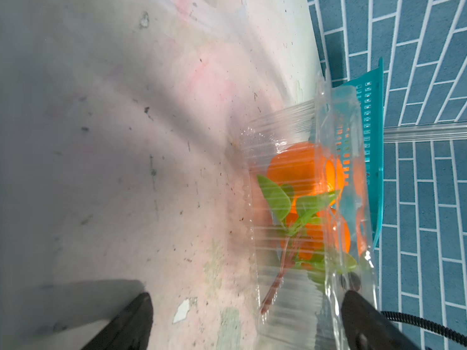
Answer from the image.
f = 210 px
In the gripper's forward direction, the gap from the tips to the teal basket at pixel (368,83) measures 11.6 inches.
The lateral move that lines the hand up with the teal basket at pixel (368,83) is 7.5 inches to the right.
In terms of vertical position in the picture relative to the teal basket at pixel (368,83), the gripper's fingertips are further down.
